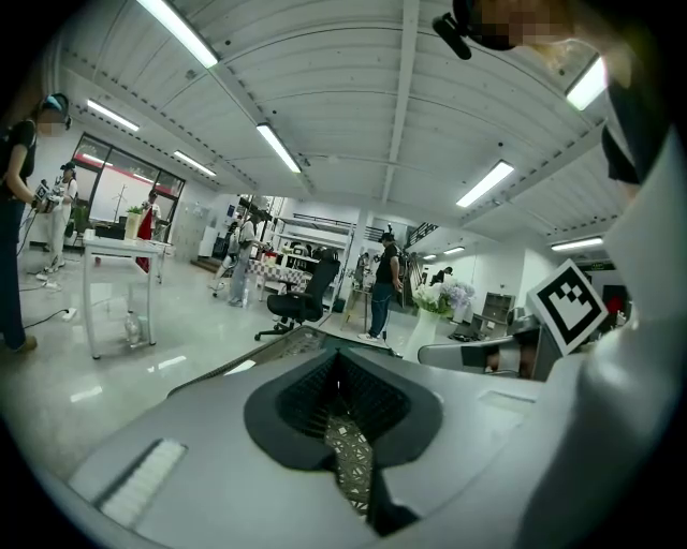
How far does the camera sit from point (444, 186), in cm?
241.3 cm
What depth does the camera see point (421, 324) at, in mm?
546 mm
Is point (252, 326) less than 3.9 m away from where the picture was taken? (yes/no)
yes
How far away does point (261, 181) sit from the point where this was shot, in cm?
398.9 cm
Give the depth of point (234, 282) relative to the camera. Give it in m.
2.228 m
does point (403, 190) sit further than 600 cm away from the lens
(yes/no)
no
